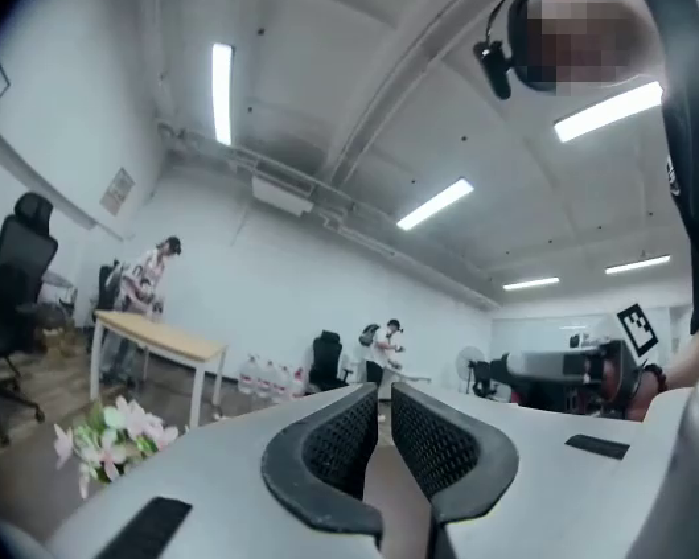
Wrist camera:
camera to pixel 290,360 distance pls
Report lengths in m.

3.061m.

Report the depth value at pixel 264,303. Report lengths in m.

3.104m.

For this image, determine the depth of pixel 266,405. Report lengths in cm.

230.9cm.

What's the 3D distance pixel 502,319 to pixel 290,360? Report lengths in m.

5.484m.

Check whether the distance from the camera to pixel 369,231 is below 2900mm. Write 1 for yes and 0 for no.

0

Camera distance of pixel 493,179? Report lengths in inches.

92.1in.

